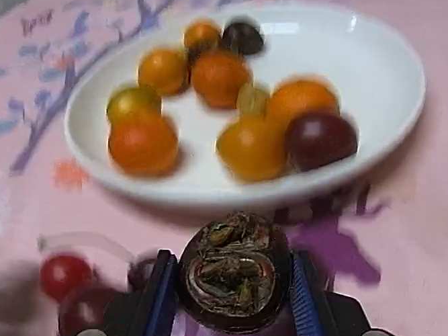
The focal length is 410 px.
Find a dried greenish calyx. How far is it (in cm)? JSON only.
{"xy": [234, 272], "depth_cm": 11.0}
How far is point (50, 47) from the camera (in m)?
0.47
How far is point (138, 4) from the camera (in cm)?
50.7
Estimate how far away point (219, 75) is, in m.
0.28
